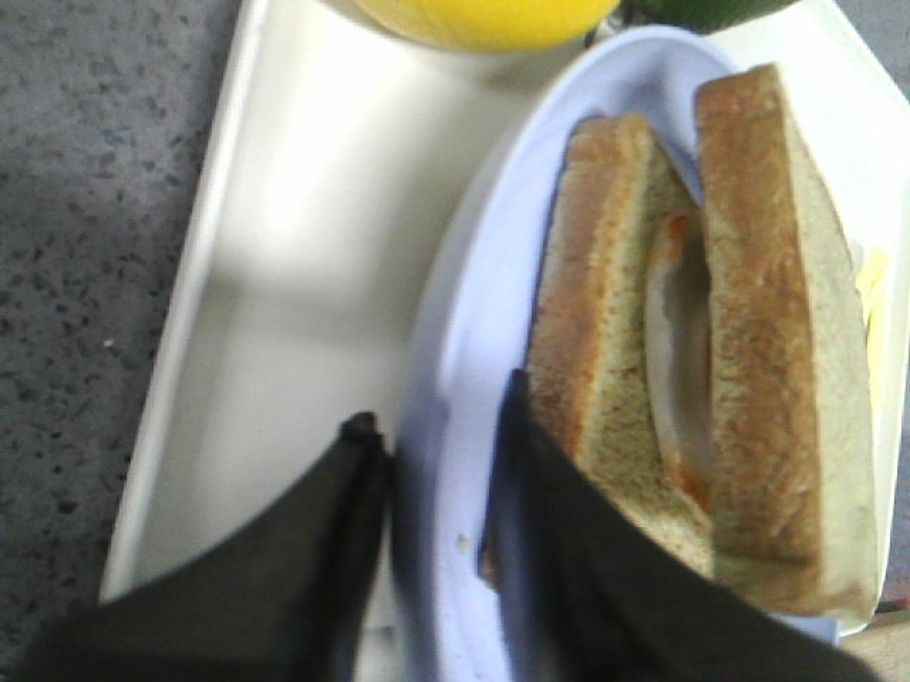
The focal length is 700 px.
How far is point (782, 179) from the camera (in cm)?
14.6
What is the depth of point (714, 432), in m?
0.138
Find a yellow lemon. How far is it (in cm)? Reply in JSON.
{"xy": [462, 24], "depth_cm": 13.8}
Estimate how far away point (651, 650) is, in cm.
6.0
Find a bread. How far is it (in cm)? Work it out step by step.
Pixel: (791, 415)
Edges: (773, 66), (798, 613)
Apparent size = √((798 - 773)² + (613 - 66)²) = 548 px
Real size ≈ 11.2 cm
Distance = focal length × real size / apparent size = 700 × 11.2 / 548 = 14.3 cm
